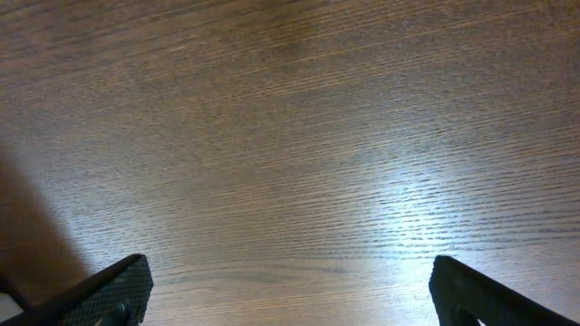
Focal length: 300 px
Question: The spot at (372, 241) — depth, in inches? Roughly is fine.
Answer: 8 inches, roughly.

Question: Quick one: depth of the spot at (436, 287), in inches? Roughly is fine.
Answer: The depth is 4 inches.

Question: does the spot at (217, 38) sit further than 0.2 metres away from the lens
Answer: no

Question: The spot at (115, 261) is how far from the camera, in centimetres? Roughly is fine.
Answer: Roughly 21 centimetres from the viewpoint.

